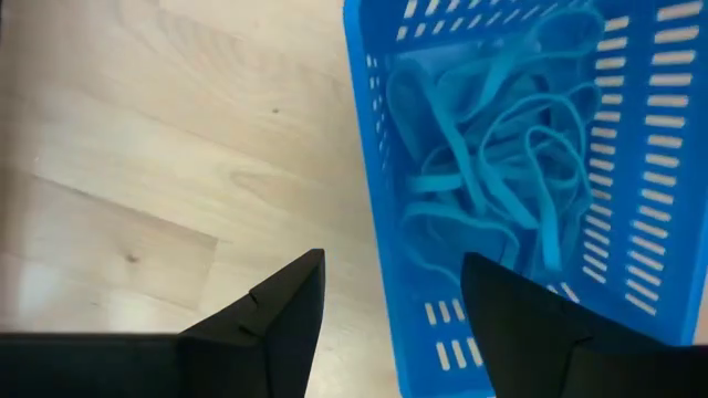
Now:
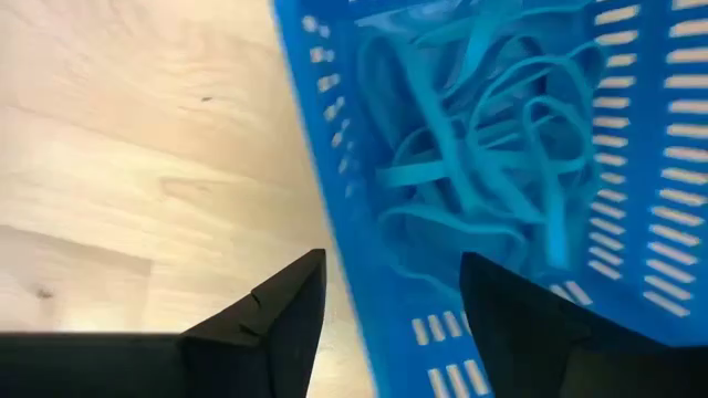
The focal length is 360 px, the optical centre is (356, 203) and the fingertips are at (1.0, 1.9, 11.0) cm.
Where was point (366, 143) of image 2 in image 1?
[396, 151]
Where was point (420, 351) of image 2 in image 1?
[431, 328]
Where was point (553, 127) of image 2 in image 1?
[554, 151]
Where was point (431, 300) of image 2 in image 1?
[443, 287]
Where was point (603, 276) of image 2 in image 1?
[594, 280]
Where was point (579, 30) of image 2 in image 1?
[579, 72]
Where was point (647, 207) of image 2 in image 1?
[629, 221]
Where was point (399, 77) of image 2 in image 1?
[424, 103]
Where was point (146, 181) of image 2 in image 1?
[220, 173]
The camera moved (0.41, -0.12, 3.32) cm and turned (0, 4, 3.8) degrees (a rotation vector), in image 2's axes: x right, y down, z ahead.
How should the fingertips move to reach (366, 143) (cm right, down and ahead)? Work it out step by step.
In image 1: (396, 151)
Lens distortion: small
With the camera's turn undone = (396, 151) rotated by (0, -4, -3.8) degrees = (367, 150)
Shift in y = 150 - 143 = 7 px, too small to triangulate
Estimated depth ~ 13.0 cm
Right of the camera = (x - centre x) * depth / focal length = (366 - 356) * 13.0 / 360 = 0.4 cm
Down from the camera = (y - centre y) * depth / focal length = (143 - 203) * 13.0 / 360 = -2.2 cm
From the fingertips = (right, down, depth) - fingertips = (0.4, -2.2, 13.0) - (1.0, 1.9, 11.0) = (-0.6, -4.1, 2.0) cm
Between the fingers? no
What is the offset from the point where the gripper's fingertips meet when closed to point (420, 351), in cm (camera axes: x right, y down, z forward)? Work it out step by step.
In image 1: (431, 328)
Lens distortion: small
With the camera's turn undone = (431, 328) rotated by (0, -4, -3.8) degrees = (413, 322)
Shift in y = 322 - 351 = -29 px
Pixels from centre = 322 - 203 = 119 px
Depth = (focal length * move down - pixels from centre * move ahead) / shift = (360 * (-0.12) - 119 * 3.32) / (-29) = (-43.2 - 395.08) / (-29) = -438.28 / (-29) = 15.1 cm
Right of the camera = (x - centre x) * depth / focal length = (420 - 356) * 15.1 / 360 = 2.7 cm
Down from the camera = (y - centre y) * depth / focal length = (351 - 203) * 15.1 / 360 = 6.2 cm
From the fingertips = (right, down, depth) - fingertips = (2.7, 6.2, 15.1) - (1.0, 1.9, 11.0) = (1.7, 4.3, 4.1) cm
Between the fingers? no
